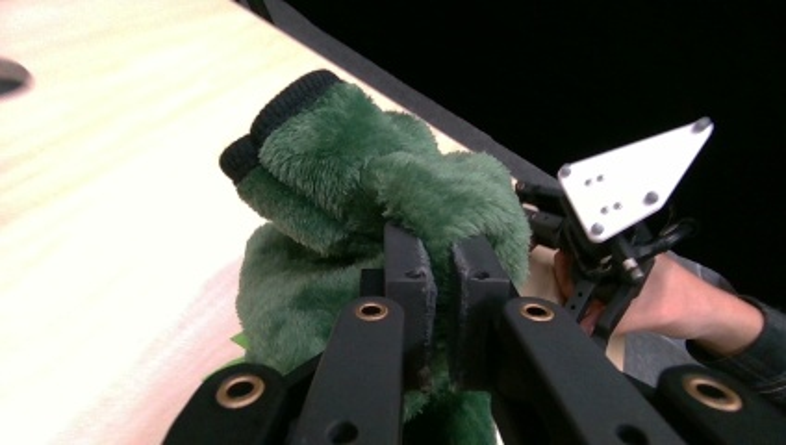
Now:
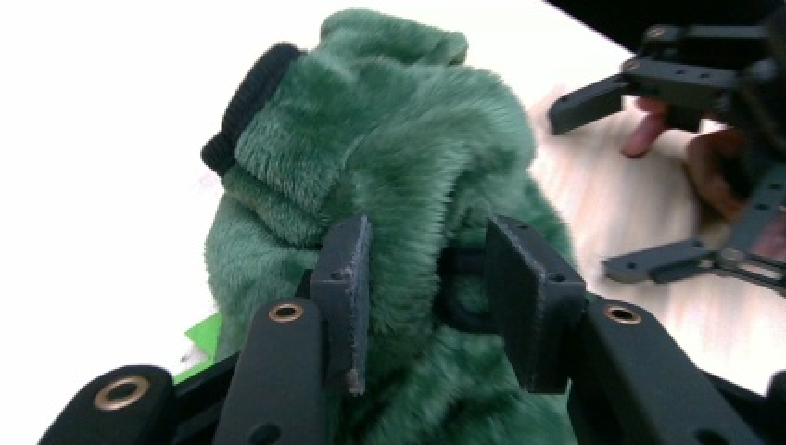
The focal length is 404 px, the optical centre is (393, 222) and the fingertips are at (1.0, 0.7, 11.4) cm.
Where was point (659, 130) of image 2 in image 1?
[533, 245]
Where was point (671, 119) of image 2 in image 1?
[538, 240]
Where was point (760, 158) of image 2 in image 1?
[576, 274]
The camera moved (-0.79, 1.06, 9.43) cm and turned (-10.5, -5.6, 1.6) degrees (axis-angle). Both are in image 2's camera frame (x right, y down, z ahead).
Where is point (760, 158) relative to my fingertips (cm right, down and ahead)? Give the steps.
Same point in image 1: (576, 274)
Lens distortion: small
With the camera's turn undone = (576, 274) rotated by (10.5, 5.6, -1.6) degrees = (625, 194)
Disparity in x = 625 - 760 = -135 px
Pixels from centre = 625 - 393 = 232 px
Depth = (focal length * move right - pixels from centre * move ahead) / disparity = (404 * (-0.79) - 232 * 9.43) / (-135) = (-319.16 - 2187.76) / (-135) = -2506.92 / (-135) = 18.6 cm
Right of the camera ~ 17.1 cm
Down from the camera ~ -3.0 cm
Offset = (right, down, depth) - fingertips = (17.1, -3.0, 18.6) - (1.0, 0.7, 11.4) = (16.1, -3.7, 7.2) cm
If I closed now, would that point be between the fingertips? no
